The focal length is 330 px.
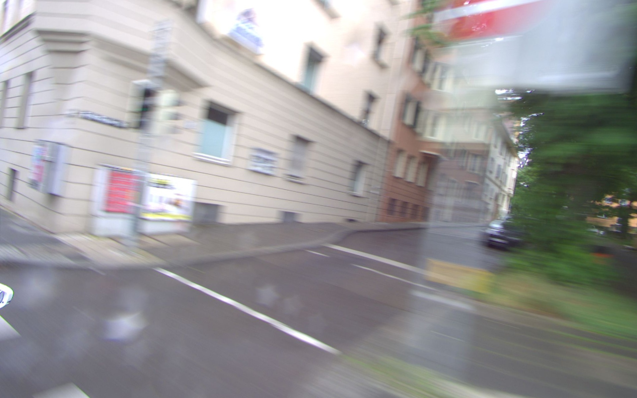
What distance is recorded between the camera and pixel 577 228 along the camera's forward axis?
7625mm

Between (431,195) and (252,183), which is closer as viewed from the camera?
(252,183)

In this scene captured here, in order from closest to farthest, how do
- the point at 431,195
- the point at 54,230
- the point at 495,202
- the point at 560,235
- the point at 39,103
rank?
the point at 54,230 < the point at 560,235 < the point at 39,103 < the point at 431,195 < the point at 495,202

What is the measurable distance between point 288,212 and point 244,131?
3.50 metres

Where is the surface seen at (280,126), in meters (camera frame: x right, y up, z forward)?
(-1.35, 2.68, 11.25)

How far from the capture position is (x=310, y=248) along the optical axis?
9.16 m

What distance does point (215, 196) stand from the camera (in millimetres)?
9588

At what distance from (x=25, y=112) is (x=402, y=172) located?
1716cm

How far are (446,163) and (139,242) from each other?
78.9ft

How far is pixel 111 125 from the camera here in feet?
23.7

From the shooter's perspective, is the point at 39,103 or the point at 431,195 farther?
the point at 431,195

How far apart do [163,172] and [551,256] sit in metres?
10.0

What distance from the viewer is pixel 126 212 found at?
733cm

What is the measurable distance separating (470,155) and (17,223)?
9.31m

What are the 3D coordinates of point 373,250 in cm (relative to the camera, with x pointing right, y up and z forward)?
(166, -127, 1011)

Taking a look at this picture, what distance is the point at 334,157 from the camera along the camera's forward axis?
45.9 feet

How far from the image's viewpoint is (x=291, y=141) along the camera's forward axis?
11.7m

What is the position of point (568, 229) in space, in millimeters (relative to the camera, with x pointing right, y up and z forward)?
(5914, -493, 7801)

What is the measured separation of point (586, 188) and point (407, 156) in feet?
40.7

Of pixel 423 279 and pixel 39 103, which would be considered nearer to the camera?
pixel 423 279

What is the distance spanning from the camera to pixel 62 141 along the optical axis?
7.12 meters

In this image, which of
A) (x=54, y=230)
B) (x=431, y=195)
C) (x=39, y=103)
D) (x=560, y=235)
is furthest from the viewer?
(x=431, y=195)

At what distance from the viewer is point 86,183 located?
7014 millimetres
